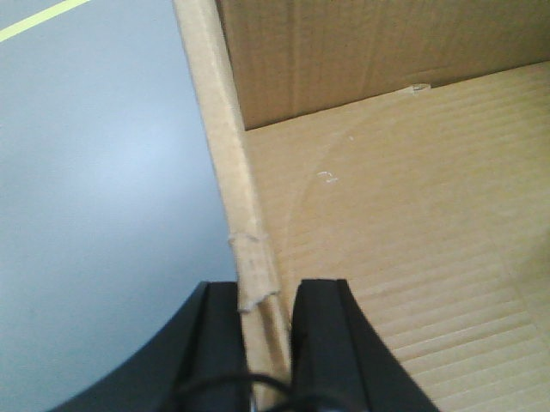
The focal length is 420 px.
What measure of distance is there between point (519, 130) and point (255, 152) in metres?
0.198

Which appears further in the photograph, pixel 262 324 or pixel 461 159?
pixel 461 159

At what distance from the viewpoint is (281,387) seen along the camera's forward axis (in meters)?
0.080

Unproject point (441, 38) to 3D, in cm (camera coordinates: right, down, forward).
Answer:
(12.0, -10.3, 29.2)

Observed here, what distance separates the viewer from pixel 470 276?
276 millimetres

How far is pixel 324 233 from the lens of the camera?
0.946 ft

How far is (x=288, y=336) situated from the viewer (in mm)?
90

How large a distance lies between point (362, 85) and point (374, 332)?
0.261 m

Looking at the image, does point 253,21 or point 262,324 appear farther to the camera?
point 253,21

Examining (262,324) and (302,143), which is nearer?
(262,324)

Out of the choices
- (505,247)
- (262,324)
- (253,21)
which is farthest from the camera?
(505,247)

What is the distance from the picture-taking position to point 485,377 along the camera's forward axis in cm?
24.9

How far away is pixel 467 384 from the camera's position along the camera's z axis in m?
0.247

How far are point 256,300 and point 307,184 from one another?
0.729ft

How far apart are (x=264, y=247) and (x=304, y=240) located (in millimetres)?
195

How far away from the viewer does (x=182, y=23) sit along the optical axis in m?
0.115

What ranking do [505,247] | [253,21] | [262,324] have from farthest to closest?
[505,247], [253,21], [262,324]

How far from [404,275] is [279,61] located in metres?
0.160

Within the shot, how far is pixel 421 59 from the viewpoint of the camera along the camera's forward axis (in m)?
0.309

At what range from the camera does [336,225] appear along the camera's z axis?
0.291 metres

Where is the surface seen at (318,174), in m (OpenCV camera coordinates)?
(0.038, -0.010, 0.308)

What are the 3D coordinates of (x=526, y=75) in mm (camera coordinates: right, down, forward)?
(208, -91, 342)

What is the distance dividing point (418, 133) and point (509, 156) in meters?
0.065
